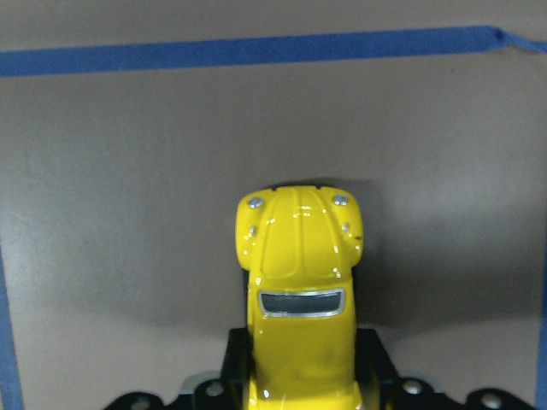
Depth to point (20,97), please. (in inches)
roughly 6.5 inches
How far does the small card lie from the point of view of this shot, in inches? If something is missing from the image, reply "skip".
skip
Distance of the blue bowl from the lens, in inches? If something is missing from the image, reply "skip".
skip
Depth reading at point (13,349), in inches?
roughly 7.1 inches
